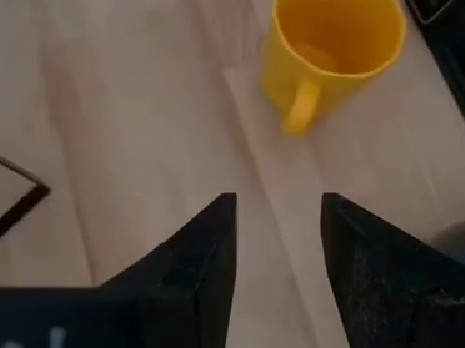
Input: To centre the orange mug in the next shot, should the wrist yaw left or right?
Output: right
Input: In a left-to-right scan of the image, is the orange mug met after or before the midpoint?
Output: after
